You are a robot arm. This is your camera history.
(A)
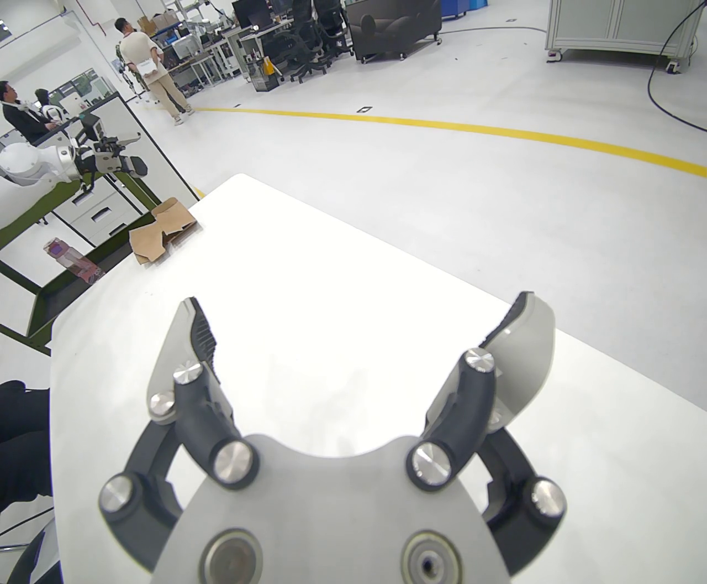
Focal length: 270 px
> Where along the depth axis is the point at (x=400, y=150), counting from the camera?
1.761 meters from the camera.
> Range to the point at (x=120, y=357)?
Estimated at 0.422 meters.
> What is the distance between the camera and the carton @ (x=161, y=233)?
Approximately 0.579 meters.
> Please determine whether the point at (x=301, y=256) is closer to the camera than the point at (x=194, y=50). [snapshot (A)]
Yes
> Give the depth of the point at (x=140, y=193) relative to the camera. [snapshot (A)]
The depth is 0.795 meters.
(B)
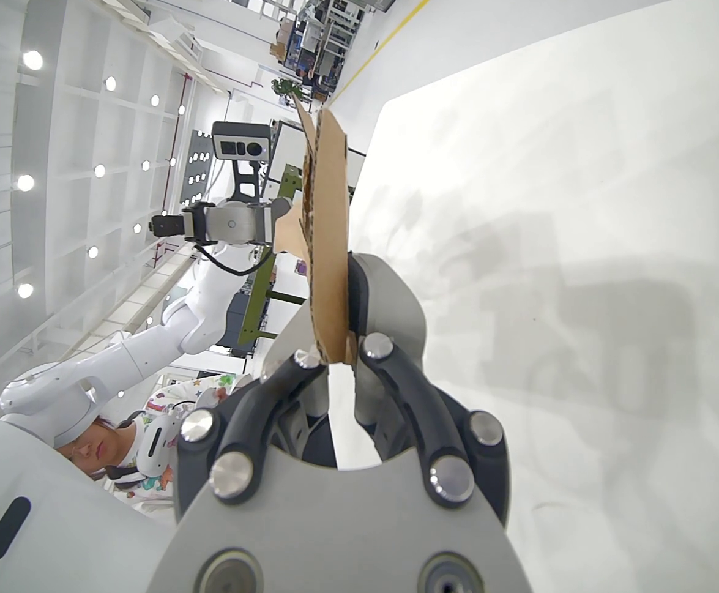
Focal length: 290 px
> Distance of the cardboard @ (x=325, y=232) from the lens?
It's roughly 0.099 meters from the lens.
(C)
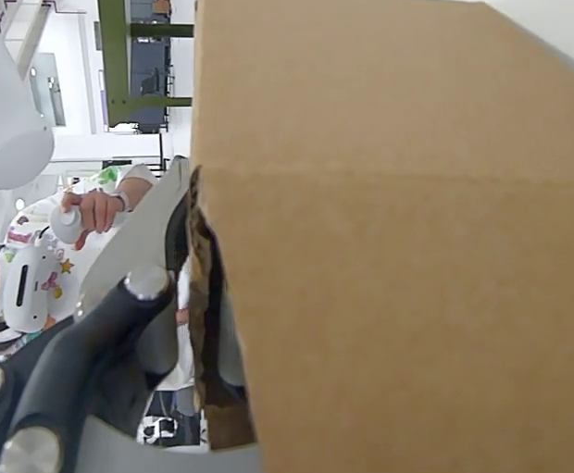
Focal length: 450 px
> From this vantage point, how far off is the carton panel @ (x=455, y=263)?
Roughly 0.065 meters from the viewpoint.
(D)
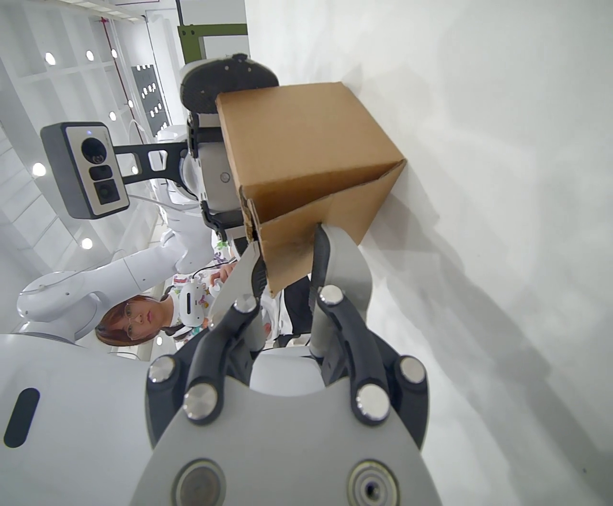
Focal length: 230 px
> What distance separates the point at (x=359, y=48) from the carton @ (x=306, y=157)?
That's roughly 0.075 meters.
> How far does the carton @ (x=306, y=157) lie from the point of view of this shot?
Roughly 0.104 meters.
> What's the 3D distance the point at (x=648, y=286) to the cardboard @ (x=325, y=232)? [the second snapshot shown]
approx 0.162 meters
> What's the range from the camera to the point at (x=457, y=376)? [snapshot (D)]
I'd estimate 0.096 meters.
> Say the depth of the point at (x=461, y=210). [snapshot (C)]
Approximately 0.067 meters.
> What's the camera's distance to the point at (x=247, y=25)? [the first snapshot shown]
I'd say 2.935 meters.
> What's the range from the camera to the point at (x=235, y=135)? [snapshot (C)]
Depth: 0.068 meters.
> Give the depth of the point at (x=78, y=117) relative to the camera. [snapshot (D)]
It's about 4.097 meters away.
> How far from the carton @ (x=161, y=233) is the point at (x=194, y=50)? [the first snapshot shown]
roughly 4.490 meters
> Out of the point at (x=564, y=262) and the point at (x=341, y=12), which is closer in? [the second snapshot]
The nearer one is the point at (x=564, y=262).
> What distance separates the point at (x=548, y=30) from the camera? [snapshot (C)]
Roughly 0.101 meters from the viewpoint.
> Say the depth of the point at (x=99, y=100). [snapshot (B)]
Roughly 3.722 meters.
